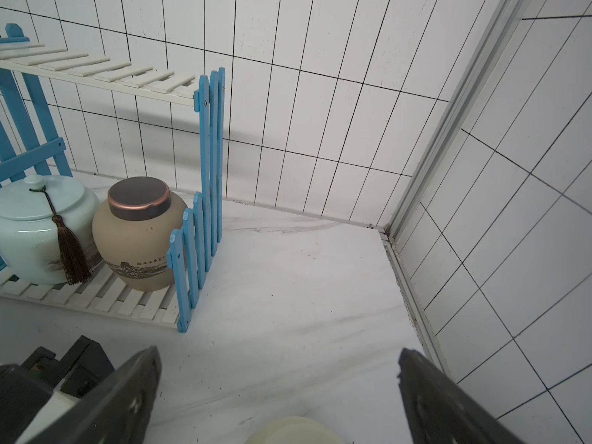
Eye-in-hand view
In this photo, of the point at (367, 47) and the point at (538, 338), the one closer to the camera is the point at (538, 338).
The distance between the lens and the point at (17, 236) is 275 mm.
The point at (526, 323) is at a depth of 346 mm.
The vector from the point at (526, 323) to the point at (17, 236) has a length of 649 mm.
